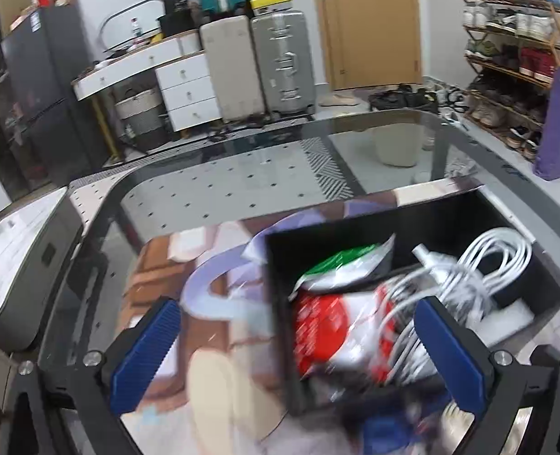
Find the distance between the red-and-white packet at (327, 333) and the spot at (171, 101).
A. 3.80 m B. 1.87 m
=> B
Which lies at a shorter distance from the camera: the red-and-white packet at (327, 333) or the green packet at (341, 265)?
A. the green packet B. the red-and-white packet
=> B
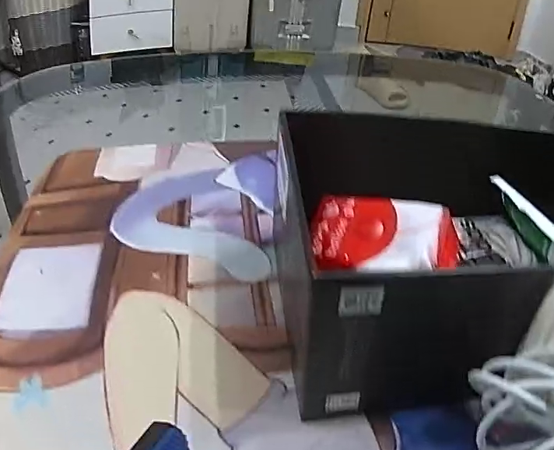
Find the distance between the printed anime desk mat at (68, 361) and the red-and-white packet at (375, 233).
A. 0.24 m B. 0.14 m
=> B
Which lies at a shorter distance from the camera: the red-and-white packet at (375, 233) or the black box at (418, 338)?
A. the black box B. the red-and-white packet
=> A
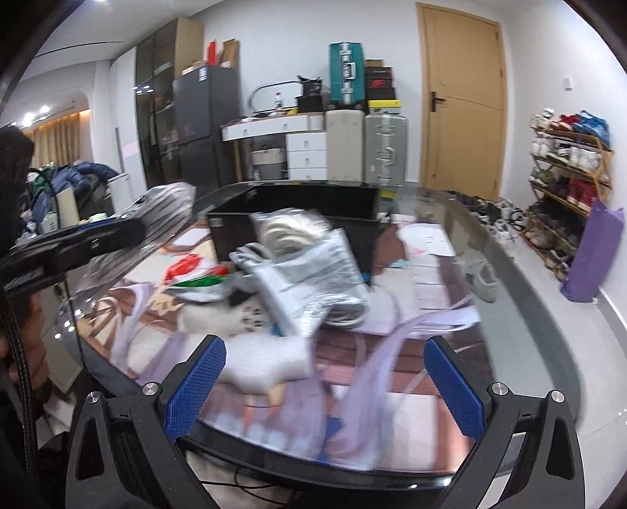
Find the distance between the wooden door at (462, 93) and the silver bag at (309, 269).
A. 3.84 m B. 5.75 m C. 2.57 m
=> C
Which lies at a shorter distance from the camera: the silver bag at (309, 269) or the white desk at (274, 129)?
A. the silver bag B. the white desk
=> A
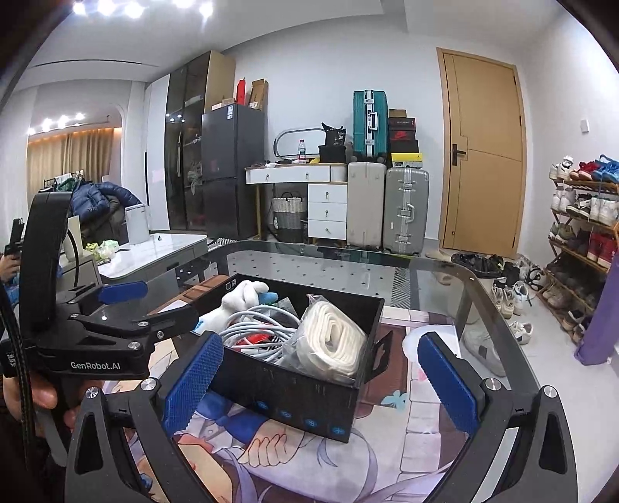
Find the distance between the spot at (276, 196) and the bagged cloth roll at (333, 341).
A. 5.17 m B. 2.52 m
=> B
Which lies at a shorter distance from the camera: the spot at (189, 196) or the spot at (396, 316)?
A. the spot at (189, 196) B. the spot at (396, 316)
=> B
